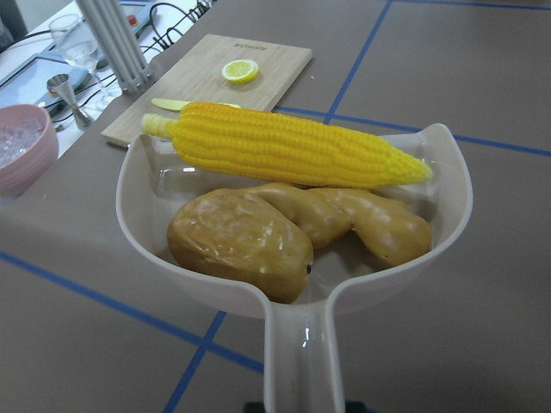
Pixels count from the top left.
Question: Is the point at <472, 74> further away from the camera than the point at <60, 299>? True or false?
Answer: true

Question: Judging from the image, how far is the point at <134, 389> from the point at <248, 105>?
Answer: It's about 447 millimeters.

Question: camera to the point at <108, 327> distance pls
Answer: The point at <108, 327> sits about 469 millimeters away.

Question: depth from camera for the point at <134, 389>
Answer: Somewhere near 421 millimeters.

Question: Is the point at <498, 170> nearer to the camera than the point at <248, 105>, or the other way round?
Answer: The point at <498, 170>, by the look of it.

